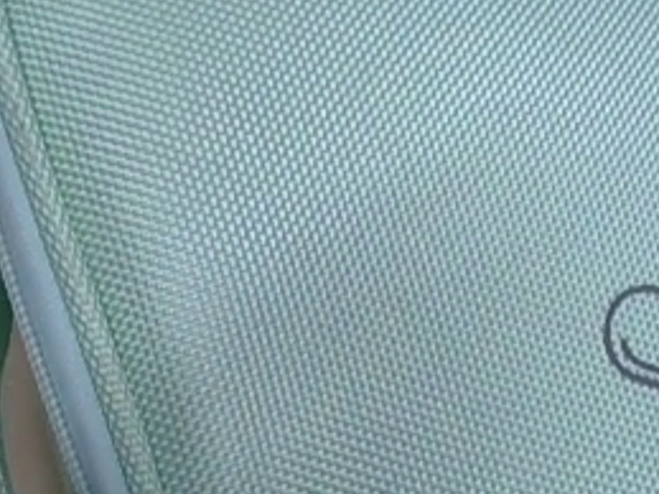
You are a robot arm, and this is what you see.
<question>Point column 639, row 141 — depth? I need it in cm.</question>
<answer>Approximately 17.6 cm.</answer>
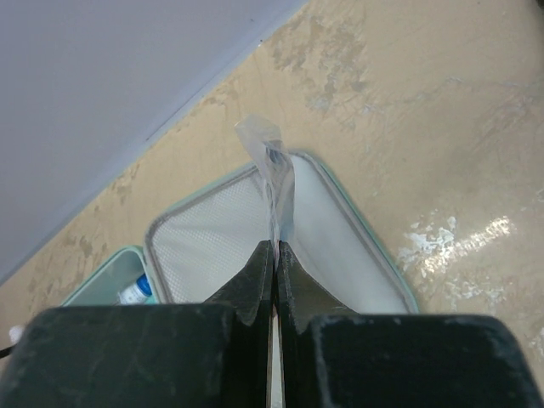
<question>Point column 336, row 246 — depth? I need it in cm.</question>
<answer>Approximately 36.3 cm.</answer>
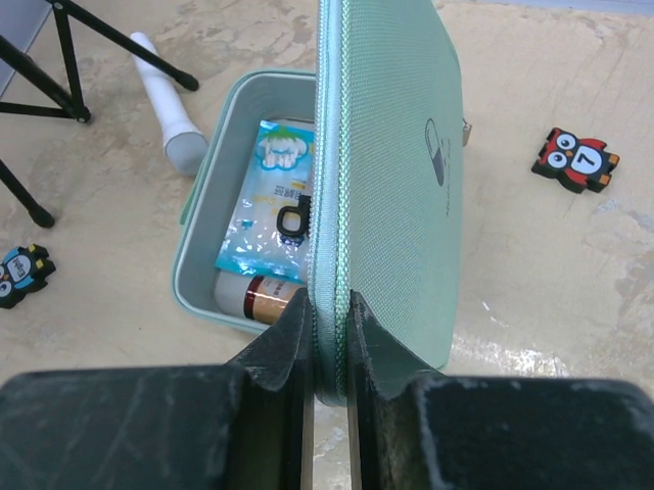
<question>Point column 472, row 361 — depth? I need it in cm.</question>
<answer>Approximately 37.3 cm.</answer>
